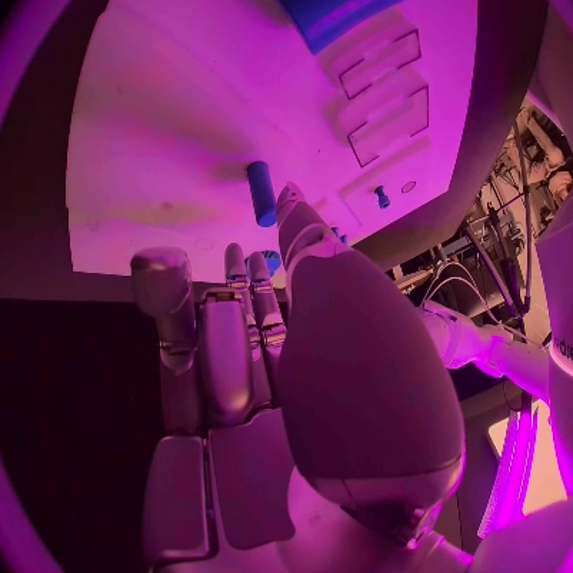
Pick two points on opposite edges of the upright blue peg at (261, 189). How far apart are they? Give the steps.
Actual size ≈ 4.3 cm
Edge pixels: (255, 161), (269, 226)
Apparent size = √((269 − 255)² + (226 − 161)²) = 66 px
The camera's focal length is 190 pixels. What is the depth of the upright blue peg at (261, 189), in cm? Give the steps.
Distance from the camera = focal length × actual size ÷ apparent size = 190 × 4.3 ÷ 66 = 12.4 cm
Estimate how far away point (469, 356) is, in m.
0.362
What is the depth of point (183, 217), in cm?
14.7
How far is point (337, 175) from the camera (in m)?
0.175
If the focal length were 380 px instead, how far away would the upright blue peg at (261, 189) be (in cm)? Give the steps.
Distance from the camera = focal length × actual size ÷ apparent size = 380 × 4.3 ÷ 66 = 24.8 cm
